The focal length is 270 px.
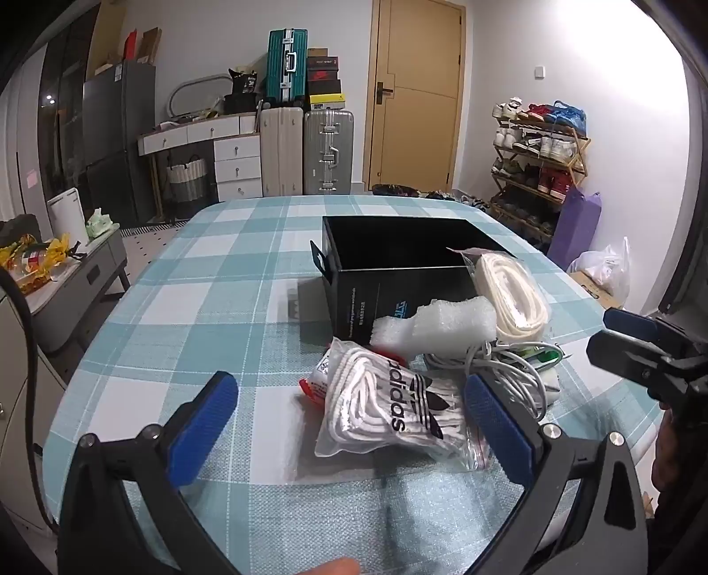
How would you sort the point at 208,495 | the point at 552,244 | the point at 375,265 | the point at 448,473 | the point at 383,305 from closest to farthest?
the point at 208,495 → the point at 448,473 → the point at 383,305 → the point at 375,265 → the point at 552,244

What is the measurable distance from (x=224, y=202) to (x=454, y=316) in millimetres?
602

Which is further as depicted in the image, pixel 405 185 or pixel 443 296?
pixel 405 185

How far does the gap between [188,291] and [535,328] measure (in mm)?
341

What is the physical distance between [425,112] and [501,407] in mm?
2673

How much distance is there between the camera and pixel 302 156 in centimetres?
171.0

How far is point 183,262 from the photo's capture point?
1.087ft

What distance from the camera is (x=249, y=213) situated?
50.3 centimetres

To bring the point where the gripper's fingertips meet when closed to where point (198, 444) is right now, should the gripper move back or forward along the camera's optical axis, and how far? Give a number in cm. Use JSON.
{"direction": "back", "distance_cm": 6.5}

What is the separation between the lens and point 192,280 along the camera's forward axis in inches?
11.67

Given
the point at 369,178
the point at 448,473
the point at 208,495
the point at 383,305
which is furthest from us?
the point at 369,178

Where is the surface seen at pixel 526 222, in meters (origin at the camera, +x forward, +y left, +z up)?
(1.379, -1.065, 0.441)

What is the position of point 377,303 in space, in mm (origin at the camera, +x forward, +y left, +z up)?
(205, -19, -7)

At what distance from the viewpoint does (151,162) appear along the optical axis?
1.54 m

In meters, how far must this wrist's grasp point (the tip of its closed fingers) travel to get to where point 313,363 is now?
0.09

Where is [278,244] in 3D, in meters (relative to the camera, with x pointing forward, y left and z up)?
(0.387, 0.110, 0.073)

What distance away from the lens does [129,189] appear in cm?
146.1

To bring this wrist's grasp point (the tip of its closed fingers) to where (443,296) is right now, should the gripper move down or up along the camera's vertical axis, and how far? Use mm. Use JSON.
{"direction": "up", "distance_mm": 33}

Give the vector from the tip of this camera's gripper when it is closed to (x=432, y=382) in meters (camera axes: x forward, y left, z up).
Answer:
(0.023, -0.048, -0.018)

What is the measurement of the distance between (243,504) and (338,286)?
15.8cm

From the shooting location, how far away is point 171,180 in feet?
5.15

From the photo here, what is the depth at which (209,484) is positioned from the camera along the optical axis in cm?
11.7

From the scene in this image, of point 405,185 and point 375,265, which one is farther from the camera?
point 405,185

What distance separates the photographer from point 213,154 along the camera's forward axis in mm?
1564

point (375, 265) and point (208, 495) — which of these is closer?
point (208, 495)

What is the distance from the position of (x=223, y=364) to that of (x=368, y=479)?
0.14 m

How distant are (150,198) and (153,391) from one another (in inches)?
90.67
